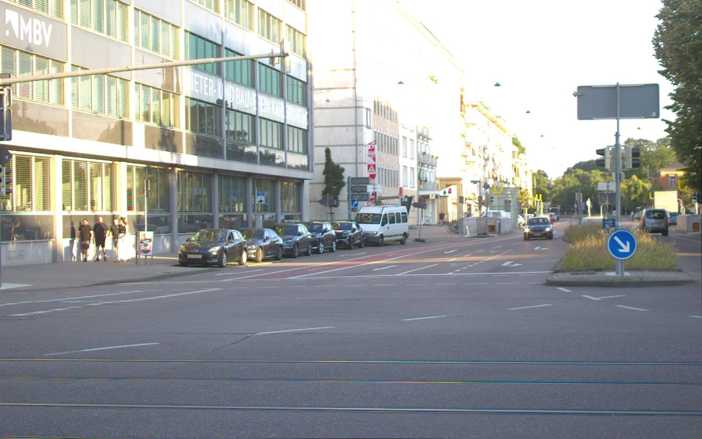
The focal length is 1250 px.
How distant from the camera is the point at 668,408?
9.42 metres

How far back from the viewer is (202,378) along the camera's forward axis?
11.6 m

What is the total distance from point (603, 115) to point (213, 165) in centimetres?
3782

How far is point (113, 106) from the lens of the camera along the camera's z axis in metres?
52.6

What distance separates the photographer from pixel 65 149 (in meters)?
48.5

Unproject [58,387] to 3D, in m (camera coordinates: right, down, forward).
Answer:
(-2.52, 1.49, 10.87)

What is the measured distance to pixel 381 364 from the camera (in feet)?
40.9

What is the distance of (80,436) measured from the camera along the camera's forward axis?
28.4ft

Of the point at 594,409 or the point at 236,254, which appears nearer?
the point at 594,409

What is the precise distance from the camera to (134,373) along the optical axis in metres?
11.9

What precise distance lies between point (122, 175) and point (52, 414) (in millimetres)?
45635

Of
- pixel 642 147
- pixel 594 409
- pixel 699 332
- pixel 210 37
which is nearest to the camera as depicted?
pixel 594 409

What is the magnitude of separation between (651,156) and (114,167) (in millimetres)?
28760

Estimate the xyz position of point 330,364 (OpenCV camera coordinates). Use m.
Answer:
(-0.18, 1.48, 12.51)

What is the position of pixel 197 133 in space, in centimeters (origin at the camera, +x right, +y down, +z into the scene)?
(-748, -401, 6184)

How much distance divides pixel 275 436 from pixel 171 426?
2.85ft

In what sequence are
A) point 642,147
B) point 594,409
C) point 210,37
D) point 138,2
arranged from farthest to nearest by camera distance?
1. point 210,37
2. point 138,2
3. point 642,147
4. point 594,409

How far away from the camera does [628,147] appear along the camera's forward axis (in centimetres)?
3085

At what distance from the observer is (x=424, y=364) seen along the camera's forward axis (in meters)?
12.5

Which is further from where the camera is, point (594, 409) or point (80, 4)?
point (80, 4)

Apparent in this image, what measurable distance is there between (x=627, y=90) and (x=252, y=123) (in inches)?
1713

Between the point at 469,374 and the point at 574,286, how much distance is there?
51.6 ft
